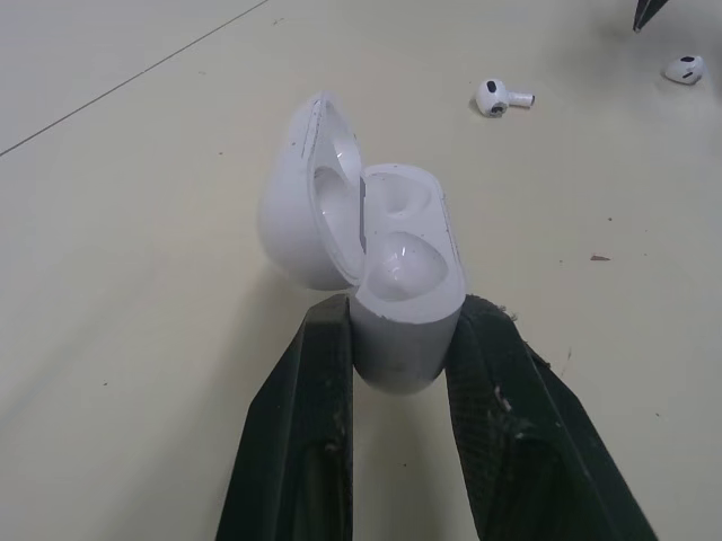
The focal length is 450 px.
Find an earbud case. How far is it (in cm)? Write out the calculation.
Position in the image: (344, 225)
Edges: (287, 134), (448, 342)
Size in the image = sqrt((448 - 287)^2 + (342 - 134)^2) = 263 px
Real size ≈ 5.0 cm
Depth = focal length * real size / size in the image = 450 * 5.0 / 263 = 8.6 cm
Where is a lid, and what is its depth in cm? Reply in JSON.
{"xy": [309, 213], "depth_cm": 7.1}
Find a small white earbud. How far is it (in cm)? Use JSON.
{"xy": [685, 70], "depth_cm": 26.9}
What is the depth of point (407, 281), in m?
0.079
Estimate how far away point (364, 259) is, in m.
0.083
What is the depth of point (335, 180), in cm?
9.2
